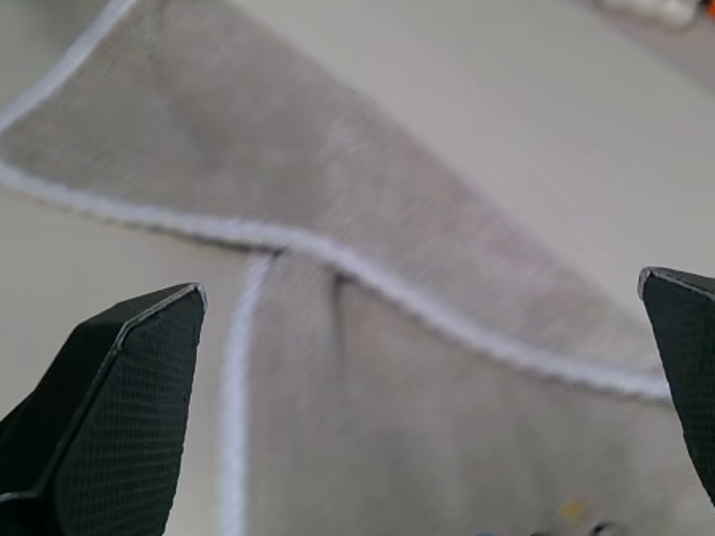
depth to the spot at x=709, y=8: 586 mm
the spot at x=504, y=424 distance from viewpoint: 232 mm
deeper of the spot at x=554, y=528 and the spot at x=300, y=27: the spot at x=300, y=27
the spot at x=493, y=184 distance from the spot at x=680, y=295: 249 mm
